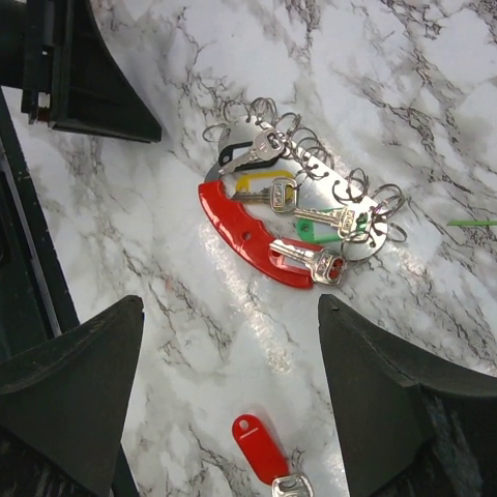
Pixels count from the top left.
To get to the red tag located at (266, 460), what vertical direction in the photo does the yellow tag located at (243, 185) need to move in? Down.
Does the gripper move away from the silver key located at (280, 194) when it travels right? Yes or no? No.
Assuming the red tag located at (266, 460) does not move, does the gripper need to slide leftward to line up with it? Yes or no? No.
